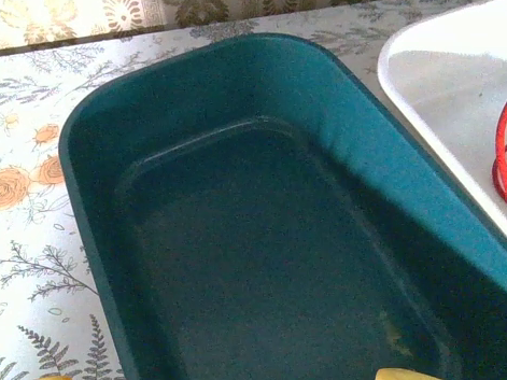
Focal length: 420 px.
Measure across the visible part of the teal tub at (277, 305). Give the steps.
Actual size ≈ 16.6 cm
Edges: (112, 333), (483, 211)
Size in pixels = √((483 - 112)² + (333 - 211)²) = 391 px
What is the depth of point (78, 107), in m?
0.236
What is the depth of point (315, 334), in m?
0.223
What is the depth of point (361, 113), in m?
0.226
